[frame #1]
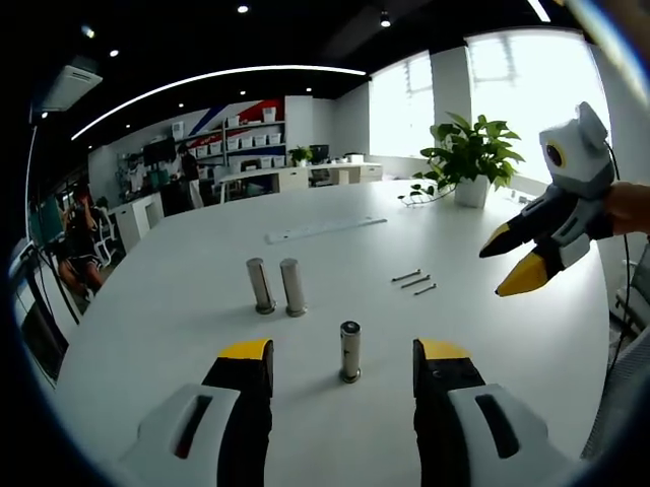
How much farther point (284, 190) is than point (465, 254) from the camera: 238.9 centimetres.
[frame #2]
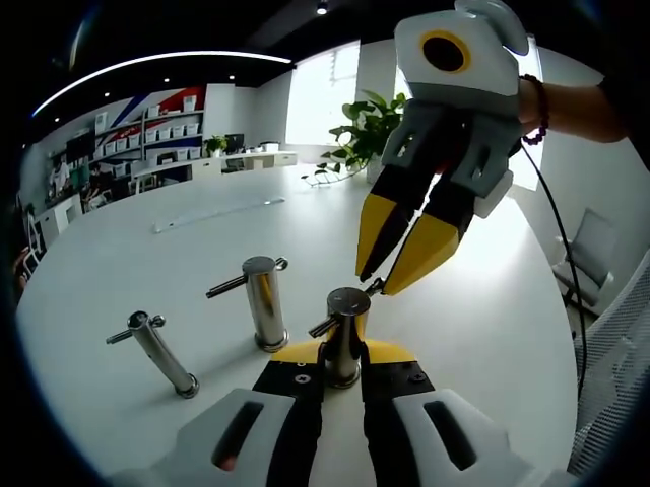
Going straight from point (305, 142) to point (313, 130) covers 28.4 centimetres.
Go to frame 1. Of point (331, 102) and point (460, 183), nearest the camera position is point (460, 183).
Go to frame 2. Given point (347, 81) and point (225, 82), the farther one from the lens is point (225, 82).
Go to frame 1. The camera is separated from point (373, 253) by 37.5 centimetres.
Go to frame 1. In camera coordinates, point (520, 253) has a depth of 34.6 centimetres.
